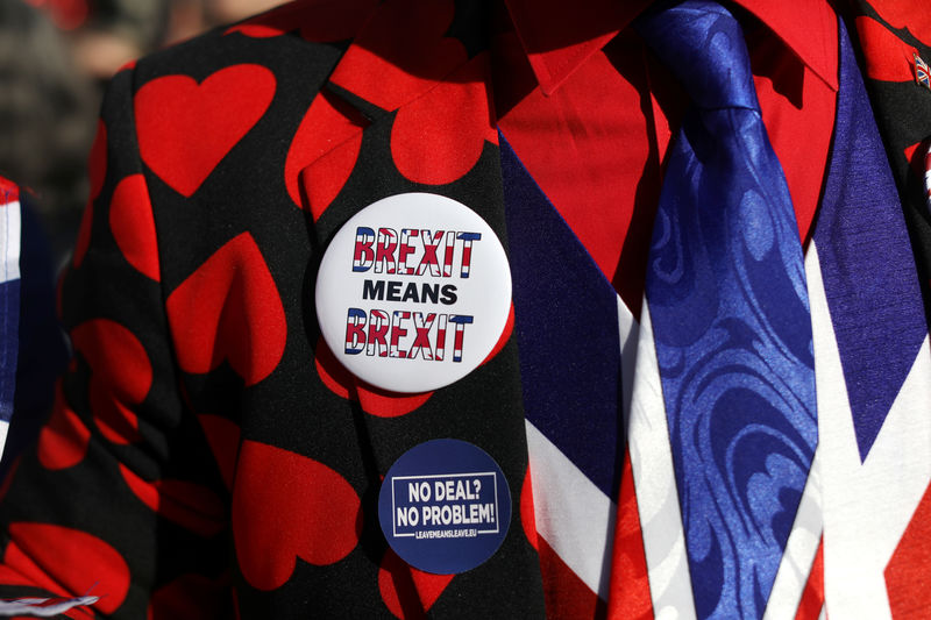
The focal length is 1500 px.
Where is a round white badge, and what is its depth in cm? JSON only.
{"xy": [413, 293], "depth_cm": 58.3}
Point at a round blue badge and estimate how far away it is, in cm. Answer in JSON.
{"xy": [445, 506], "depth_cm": 57.0}
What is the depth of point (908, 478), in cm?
55.8
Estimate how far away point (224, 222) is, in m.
0.607
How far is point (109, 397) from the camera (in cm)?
62.1
